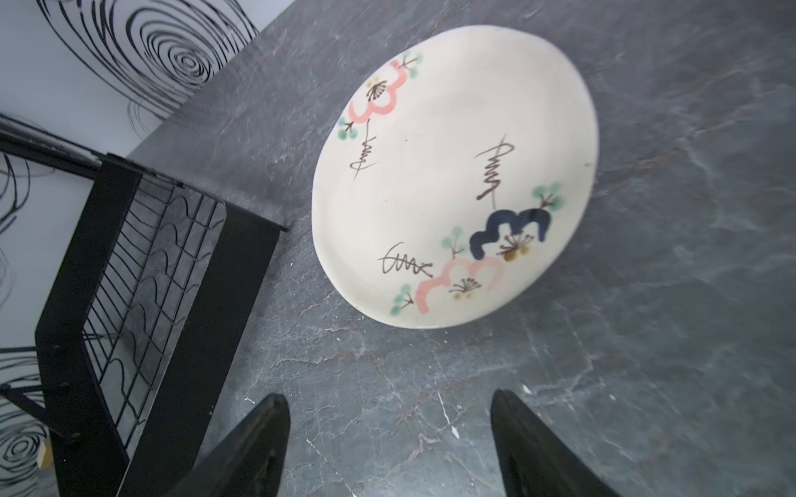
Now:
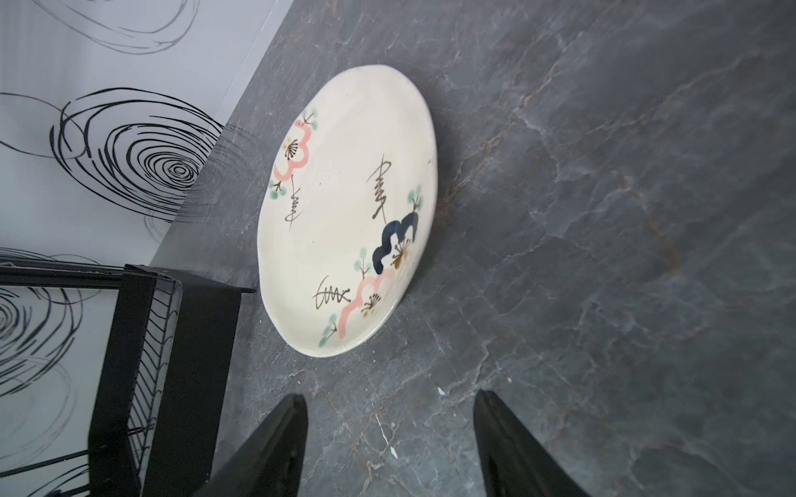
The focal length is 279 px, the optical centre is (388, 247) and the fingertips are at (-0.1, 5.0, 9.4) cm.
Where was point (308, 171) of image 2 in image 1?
[391, 121]
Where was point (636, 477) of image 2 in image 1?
out of view
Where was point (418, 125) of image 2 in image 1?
[577, 121]
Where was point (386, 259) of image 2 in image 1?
[489, 247]
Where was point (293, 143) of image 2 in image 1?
[380, 83]
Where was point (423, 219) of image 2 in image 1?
[564, 222]
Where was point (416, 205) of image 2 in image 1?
[547, 202]
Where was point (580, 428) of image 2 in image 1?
[684, 457]
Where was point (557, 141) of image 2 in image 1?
[725, 186]
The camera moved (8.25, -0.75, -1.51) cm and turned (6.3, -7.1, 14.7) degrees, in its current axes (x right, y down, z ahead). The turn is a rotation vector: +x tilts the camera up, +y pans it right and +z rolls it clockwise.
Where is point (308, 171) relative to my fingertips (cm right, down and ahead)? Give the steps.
In image 1: (391, 121)
Lens distortion: small
With the camera's turn undone = (391, 121) rotated by (-6.3, 7.1, -14.7) degrees = (397, 155)
Disparity in x = 397 - 308 = 89 px
Pixels from centre = 397 - 388 = 9 px
Depth = (focal length * move right - pixels from centre * move ahead) / disparity = (279 * 8.25 - 9 * (-1.51)) / 89 = (2301.75 - (-13.59)) / 89 = 2315.34 / 89 = 26.0 cm
Right of the camera: about -7.5 cm
Down from the camera: about -6.6 cm
Offset = (right, down, depth) - fingertips = (-7.5, -6.6, 26.0) - (-0.1, 5.0, 9.4) = (-7.4, -11.6, 16.6) cm
Between the fingers? no
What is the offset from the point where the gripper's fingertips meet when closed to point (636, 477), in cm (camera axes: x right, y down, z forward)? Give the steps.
In image 1: out of view, so can't triangulate
Estimated depth: about 9.6 cm
Right of the camera: about 8.6 cm
Down from the camera: about 7.4 cm
Offset = (right, down, depth) - fingertips = (8.6, 7.4, 9.6) - (-0.1, 5.0, 9.4) = (8.7, 2.4, 0.2) cm
Between the fingers? no
